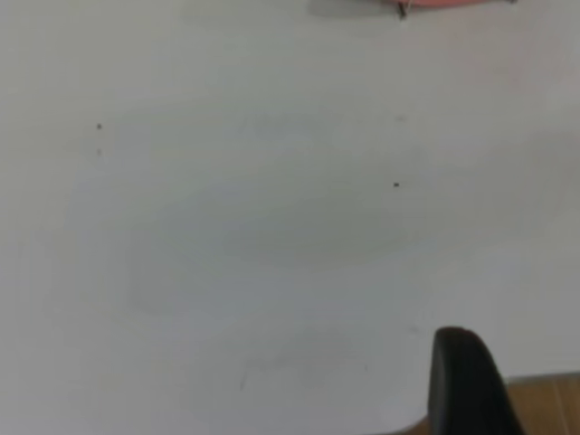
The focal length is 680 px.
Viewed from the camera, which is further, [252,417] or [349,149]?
[349,149]

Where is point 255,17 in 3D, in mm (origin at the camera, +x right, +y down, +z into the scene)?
(-26, -153, 525)

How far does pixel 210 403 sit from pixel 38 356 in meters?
0.113

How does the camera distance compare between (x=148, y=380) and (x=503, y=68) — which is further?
(x=503, y=68)

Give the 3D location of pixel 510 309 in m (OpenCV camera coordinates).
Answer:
(0.137, 0.057, 0.425)

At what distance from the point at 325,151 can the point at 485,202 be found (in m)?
0.113

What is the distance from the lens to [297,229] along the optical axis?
0.454 meters

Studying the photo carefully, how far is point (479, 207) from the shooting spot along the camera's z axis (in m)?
0.452

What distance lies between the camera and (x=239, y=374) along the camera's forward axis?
0.420m

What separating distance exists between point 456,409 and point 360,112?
40.4cm

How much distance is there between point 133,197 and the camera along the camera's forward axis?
1.547ft

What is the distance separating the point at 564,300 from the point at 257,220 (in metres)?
0.201

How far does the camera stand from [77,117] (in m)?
0.499

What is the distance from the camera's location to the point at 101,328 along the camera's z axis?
1.434 feet

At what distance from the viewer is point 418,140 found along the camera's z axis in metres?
0.475

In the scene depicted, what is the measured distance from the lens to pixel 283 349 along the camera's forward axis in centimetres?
42.4

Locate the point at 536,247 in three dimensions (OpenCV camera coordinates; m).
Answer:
(0.158, 0.019, 0.439)

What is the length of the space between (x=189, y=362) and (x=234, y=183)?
0.408ft

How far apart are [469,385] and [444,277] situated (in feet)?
1.115

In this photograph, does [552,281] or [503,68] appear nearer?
[552,281]

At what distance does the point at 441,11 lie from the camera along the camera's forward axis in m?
0.516
